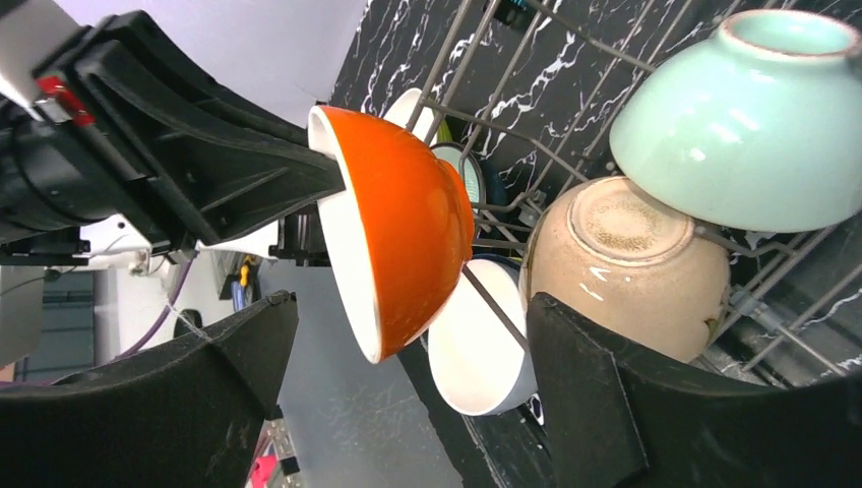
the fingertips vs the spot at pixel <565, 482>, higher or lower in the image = higher
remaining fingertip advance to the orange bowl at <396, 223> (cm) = 2.3
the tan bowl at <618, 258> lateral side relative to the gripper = right
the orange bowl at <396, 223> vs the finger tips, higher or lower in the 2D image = higher
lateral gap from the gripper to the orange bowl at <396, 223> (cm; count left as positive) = 0.4
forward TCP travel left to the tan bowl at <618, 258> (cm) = 4.6
